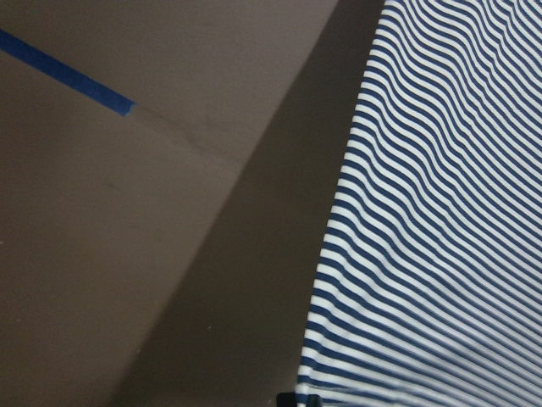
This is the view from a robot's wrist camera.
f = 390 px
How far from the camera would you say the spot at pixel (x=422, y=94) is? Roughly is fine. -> I'd say 9 inches.
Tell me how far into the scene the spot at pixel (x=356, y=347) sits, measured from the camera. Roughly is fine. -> It's about 7 inches away.
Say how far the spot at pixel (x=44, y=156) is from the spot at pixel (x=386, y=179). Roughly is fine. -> It's about 7 inches.
